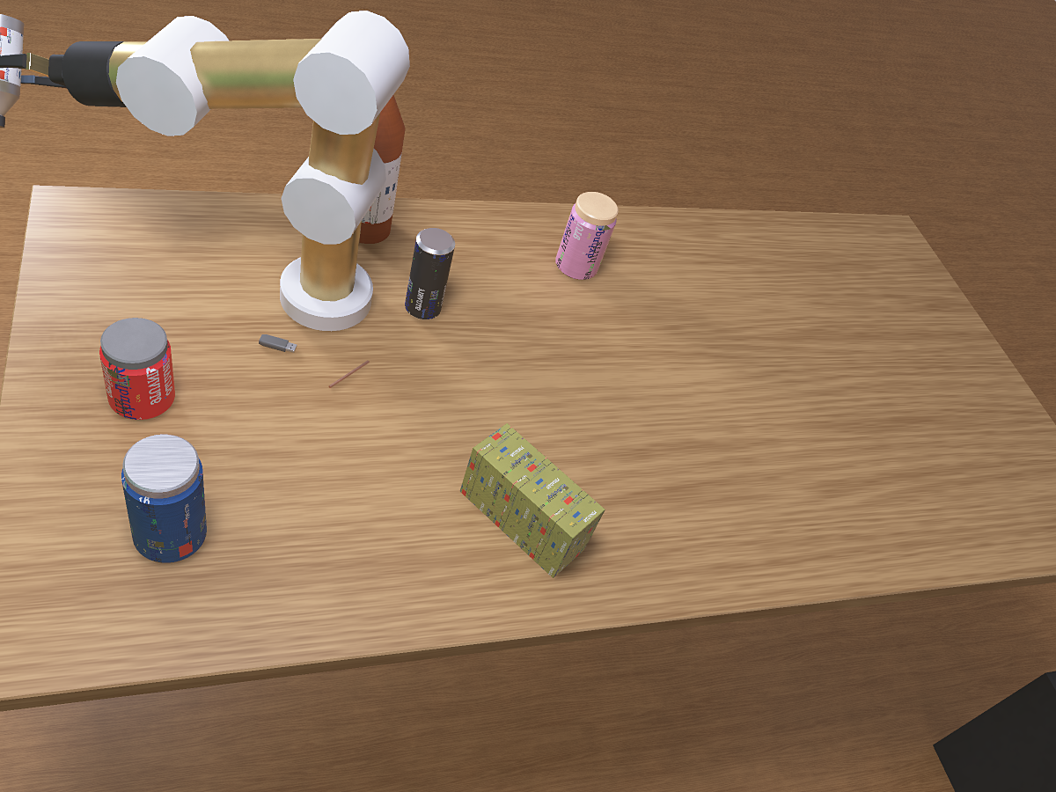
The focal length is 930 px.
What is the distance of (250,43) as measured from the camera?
103.5 cm

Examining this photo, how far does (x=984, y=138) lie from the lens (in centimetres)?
398.2

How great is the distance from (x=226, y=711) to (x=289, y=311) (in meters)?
0.913

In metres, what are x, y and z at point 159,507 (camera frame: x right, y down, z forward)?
(-0.368, 0.111, 0.924)

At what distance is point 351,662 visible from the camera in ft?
3.280

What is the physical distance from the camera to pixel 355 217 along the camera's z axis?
112.9cm

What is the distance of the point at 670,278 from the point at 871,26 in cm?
363.0

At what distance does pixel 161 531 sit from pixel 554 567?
0.437 metres

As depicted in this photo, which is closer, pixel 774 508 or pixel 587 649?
pixel 774 508

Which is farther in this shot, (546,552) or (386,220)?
(386,220)

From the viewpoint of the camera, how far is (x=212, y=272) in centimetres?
130.1

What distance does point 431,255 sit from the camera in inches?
48.68

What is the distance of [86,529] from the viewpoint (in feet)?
3.337

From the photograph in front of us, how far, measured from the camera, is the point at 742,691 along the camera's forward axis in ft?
6.709

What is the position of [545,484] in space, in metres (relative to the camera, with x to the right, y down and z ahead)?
(0.020, 0.103, 1.078)

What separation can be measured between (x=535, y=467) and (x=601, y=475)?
0.535 feet

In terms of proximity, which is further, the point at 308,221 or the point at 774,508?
the point at 774,508
